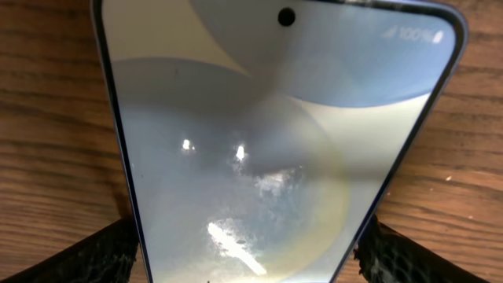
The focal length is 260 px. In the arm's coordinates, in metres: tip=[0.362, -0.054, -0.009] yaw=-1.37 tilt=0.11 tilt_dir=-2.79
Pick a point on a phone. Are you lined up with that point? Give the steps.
Phone: pixel (273, 93)
Going straight down, the gripper lands at: (249, 232)
Gap right in the image ~ 0.005 m
Gap up in the image ~ 0.056 m
Image right, in the arm's axes = (cos(yaw), sin(yaw)) = (cos(-1.37), sin(-1.37)) = (0.199, -0.980)
Image up, in the arm's axes = (-sin(yaw), cos(yaw)) = (0.980, 0.199)
Move = gap right * image right + gap up * image up = 0.005 * (0.199, -0.980) + 0.056 * (0.980, 0.199) = (0.056, 0.006) m
New position = tip + move = (0.362, -0.054) + (0.056, 0.006) = (0.418, -0.048) m
Distance to move = sqrt(0.056**2 + 0.006**2) = 0.056 m
Lined up (within 0.02 m)? 0.056 >= 0.02, so no
